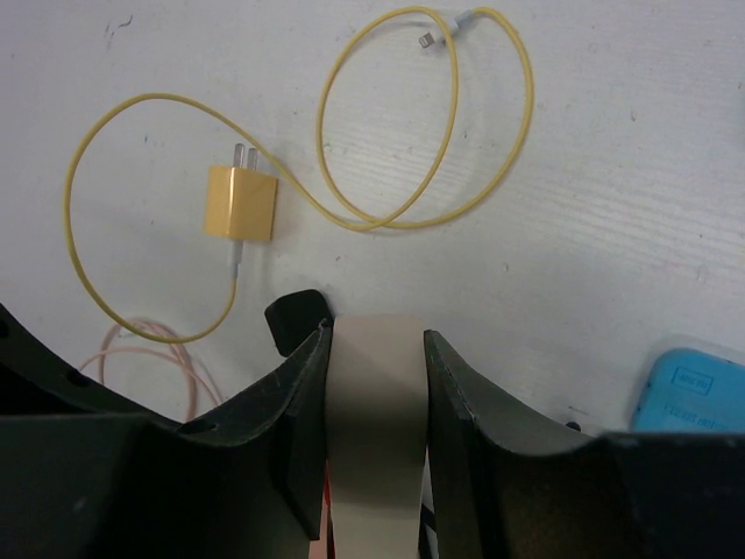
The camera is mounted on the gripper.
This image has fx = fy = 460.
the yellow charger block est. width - 0.041 m
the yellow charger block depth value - 0.271 m
